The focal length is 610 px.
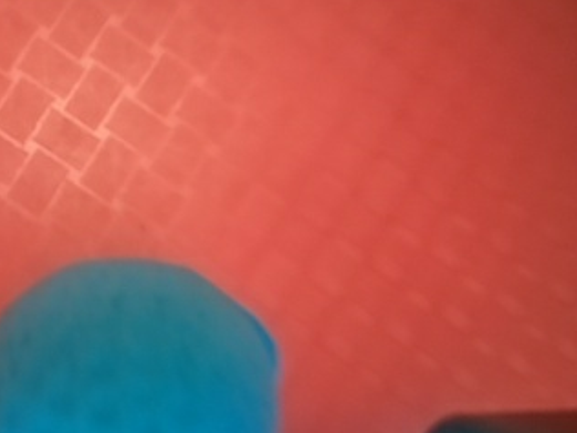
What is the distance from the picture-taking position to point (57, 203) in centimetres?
9.3

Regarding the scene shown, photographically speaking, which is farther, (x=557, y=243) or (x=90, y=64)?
(x=557, y=243)

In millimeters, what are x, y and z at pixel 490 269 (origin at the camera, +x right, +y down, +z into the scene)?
(37, 10, 116)

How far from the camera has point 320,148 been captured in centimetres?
10.7

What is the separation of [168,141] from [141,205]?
11 millimetres

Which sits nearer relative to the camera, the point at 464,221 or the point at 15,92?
the point at 15,92

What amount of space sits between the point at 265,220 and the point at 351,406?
0.036m

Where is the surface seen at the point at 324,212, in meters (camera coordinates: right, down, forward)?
(0.006, -0.001, 0.107)

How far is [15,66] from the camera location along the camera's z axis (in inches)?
3.66

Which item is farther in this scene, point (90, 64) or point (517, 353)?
point (517, 353)

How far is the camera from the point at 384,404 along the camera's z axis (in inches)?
4.23

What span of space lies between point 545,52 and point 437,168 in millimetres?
33

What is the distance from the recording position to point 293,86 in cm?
10.7

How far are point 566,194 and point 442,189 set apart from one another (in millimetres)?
27

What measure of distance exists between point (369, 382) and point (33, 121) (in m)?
0.072

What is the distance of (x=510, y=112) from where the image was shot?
0.120 meters

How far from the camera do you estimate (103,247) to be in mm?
94

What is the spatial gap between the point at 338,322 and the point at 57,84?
61 millimetres

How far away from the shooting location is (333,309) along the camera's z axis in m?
0.106

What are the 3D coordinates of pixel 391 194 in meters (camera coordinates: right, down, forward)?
(0.018, -0.004, 0.111)

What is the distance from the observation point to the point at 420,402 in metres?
0.110
